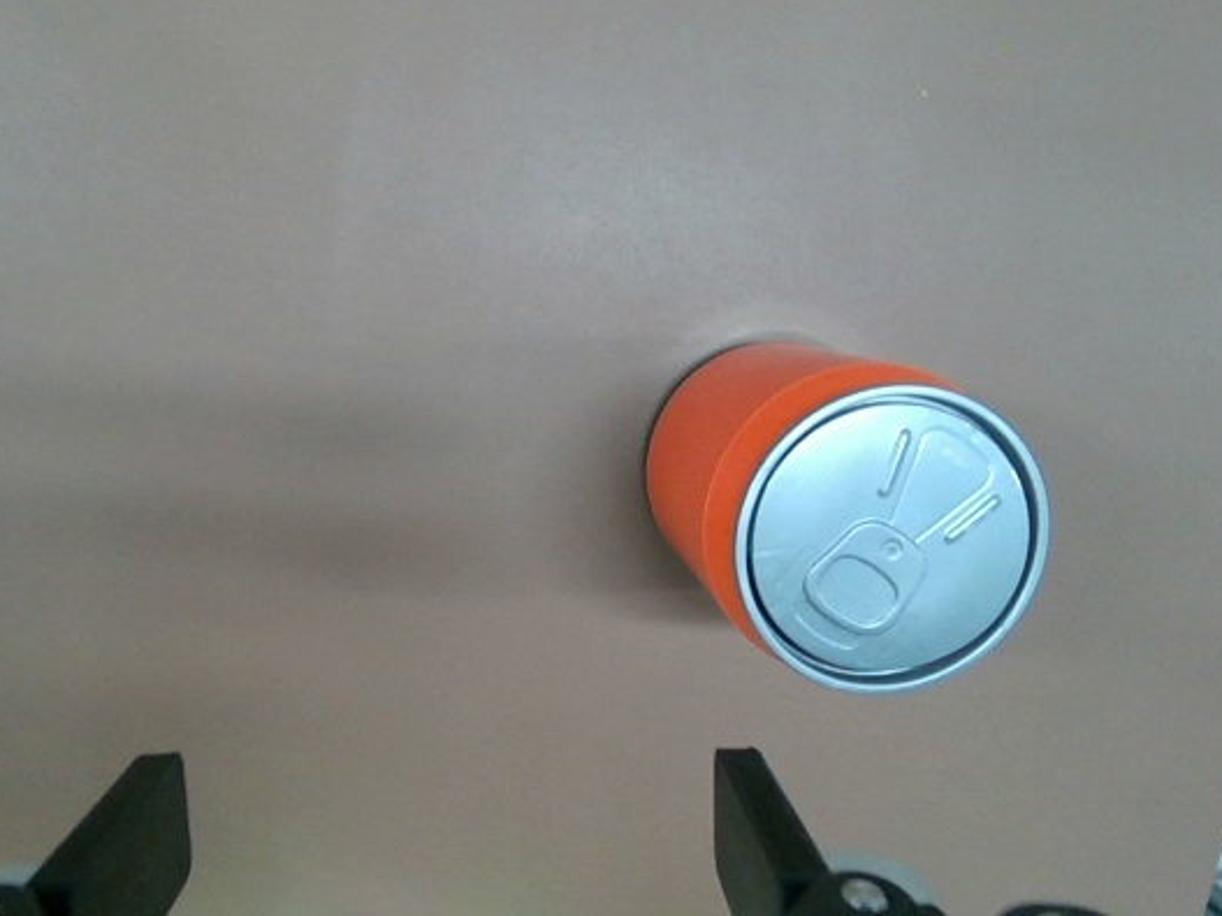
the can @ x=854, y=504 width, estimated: 16.7 cm.
